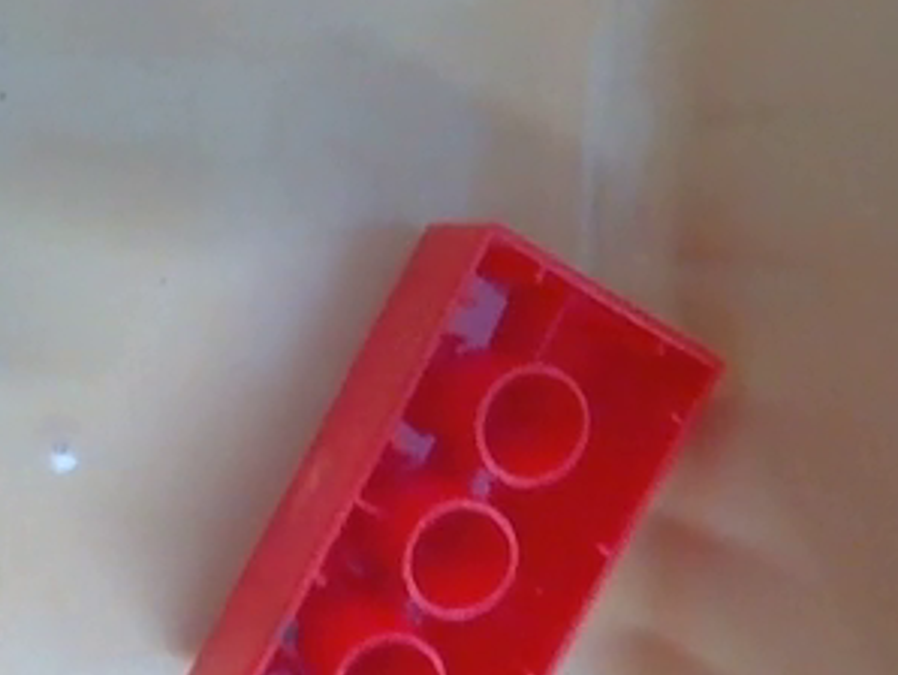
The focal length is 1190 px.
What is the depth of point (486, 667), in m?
0.128
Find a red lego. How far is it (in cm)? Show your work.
Position in the image: (510, 417)
Endpoints: (300, 469), (576, 623)
Apparent size = sqrt((576 - 300)^2 + (623 - 469)^2) = 316 px
Physical size ≈ 3.5 cm
Distance = focal length * physical size / apparent size = 1190 * 3.5 / 316 = 13.2 cm
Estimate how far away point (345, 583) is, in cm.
12.7
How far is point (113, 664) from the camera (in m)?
0.142
